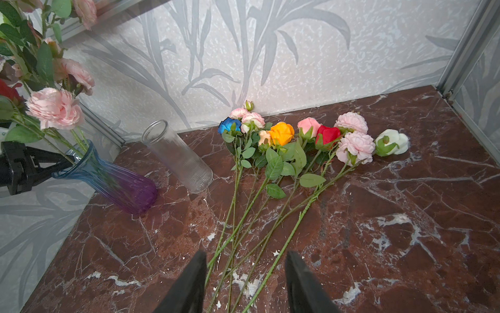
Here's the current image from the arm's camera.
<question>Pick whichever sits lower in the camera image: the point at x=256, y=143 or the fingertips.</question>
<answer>the fingertips</answer>
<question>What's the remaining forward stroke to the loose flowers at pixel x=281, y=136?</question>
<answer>38.0 cm</answer>
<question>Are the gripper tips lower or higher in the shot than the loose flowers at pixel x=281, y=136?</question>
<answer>lower</answer>
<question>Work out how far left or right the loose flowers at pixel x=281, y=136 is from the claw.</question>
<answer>10.6 cm right</answer>
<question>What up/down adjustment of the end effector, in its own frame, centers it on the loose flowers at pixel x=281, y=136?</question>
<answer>7.5 cm down</answer>
